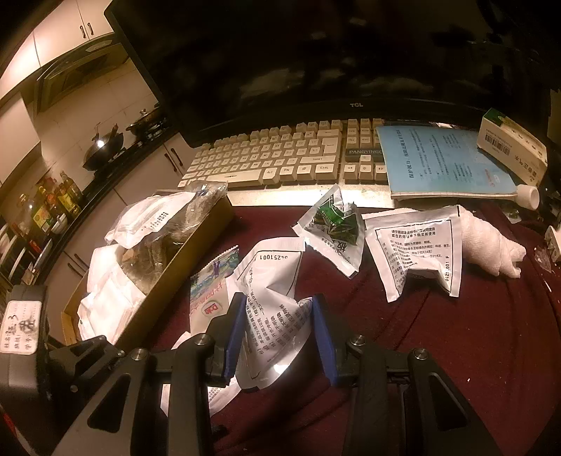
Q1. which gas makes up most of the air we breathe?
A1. nitrogen

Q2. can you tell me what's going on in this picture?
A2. a black gripper is holding a crumpled white packet over a dark red tabletop, with more packets, an open box, a beige keyboard and a big black screen around it, and a kitchen counter off to the left.

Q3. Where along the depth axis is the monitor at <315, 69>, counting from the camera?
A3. Estimated at 0.225 m.

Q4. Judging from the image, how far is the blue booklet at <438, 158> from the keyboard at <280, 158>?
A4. roughly 0.207 m

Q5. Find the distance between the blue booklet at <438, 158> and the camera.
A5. Maybe 0.178 m.

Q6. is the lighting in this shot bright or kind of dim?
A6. kind of dim

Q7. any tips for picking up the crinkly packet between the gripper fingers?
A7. pinch it gently so it doesn't tear

